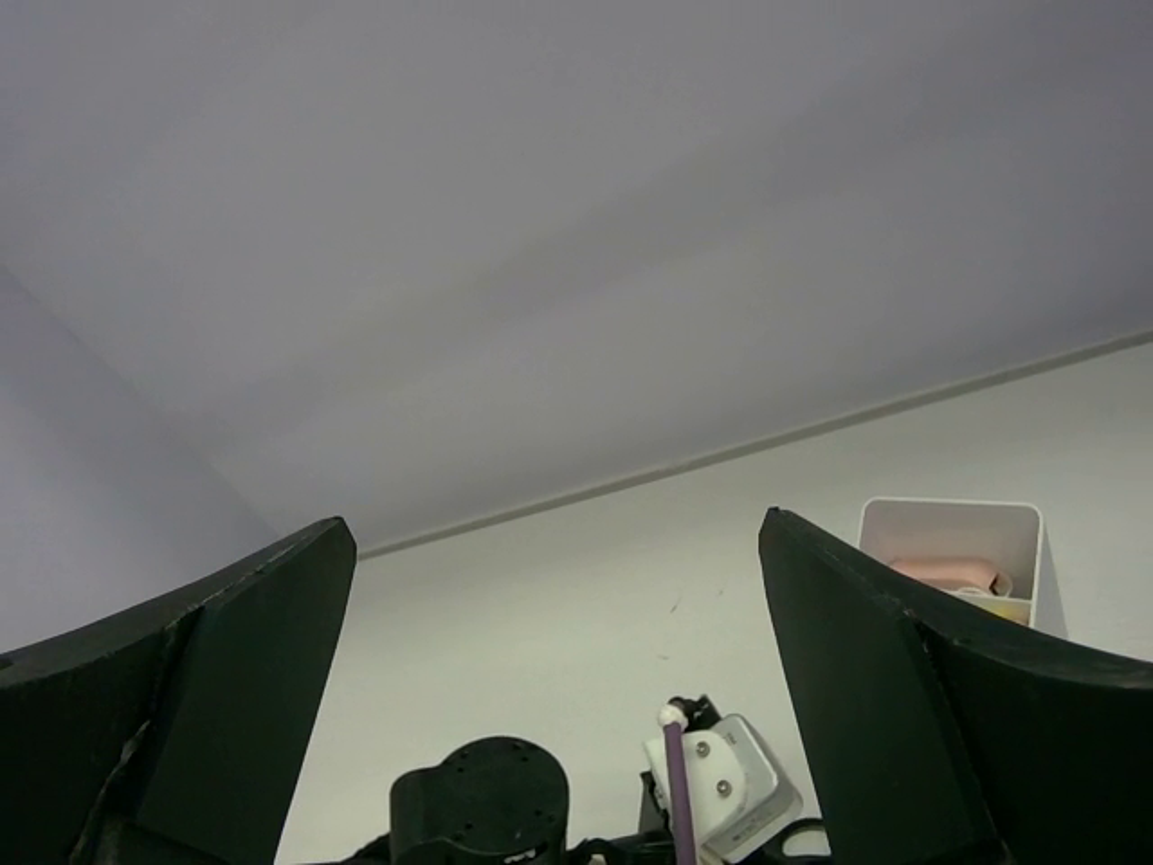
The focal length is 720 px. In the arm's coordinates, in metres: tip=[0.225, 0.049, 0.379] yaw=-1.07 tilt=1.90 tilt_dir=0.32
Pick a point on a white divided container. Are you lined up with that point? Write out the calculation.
White divided container: at (1002, 532)
Going straight down, the gripper lands: below the image
Gap right in the image ≈ 0.141 m
Gap up in the image ≈ 0.197 m
Image right, in the arm's axes = (cos(yaw), sin(yaw)) = (cos(-1.07), sin(-1.07)) = (0.480, -0.877)
Image up, in the arm's axes = (-sin(yaw), cos(yaw)) = (0.877, 0.480)
Move = gap right × image right + gap up × image up = 0.141 × (0.480, -0.877) + 0.197 × (0.877, 0.480) = (0.240, -0.029) m
Goal = tip + move = (0.225, 0.049) + (0.240, -0.029) = (0.465, 0.020) m
Length of the move = √(0.240² + (-0.029)²) = 0.242 m
Lined up (within 0.02 m)? 0.242 ≥ 0.02, so no
